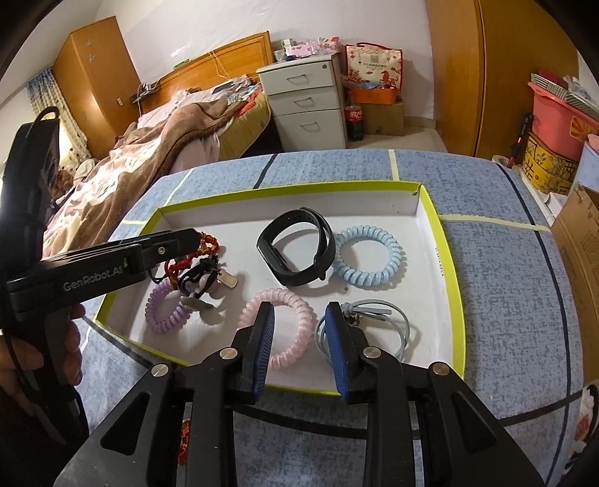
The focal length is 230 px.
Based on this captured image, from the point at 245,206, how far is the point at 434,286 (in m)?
0.176

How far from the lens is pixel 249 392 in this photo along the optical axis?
0.063m

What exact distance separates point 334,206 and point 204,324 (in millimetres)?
145

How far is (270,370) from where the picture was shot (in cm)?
13.0

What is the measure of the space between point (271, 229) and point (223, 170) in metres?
0.187

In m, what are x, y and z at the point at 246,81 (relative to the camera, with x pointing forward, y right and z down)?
(1.173, -0.331, -1.107)

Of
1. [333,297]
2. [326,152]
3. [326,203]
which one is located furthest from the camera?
[326,152]

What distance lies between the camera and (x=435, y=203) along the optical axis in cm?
18.5

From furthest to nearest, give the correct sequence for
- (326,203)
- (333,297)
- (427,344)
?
(326,203)
(333,297)
(427,344)

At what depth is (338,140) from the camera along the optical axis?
1.193m

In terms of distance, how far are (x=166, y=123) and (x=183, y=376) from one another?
3.593ft

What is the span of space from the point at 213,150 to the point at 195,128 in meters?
0.120

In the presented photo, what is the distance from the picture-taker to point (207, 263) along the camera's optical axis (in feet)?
0.595

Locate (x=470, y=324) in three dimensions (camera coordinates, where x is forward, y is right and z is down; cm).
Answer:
(11.6, 11.4, 4.8)

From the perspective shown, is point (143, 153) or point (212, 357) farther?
point (143, 153)

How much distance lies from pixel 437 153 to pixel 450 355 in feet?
0.806

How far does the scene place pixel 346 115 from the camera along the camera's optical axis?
1.163 m

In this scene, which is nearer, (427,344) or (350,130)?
(427,344)

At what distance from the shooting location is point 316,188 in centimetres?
18.8

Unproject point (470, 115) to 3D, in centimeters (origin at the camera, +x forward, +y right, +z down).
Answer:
(60.6, 69.7, -55.1)

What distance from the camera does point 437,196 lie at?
7.46 inches

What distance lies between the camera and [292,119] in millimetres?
1139

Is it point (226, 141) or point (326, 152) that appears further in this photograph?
point (226, 141)
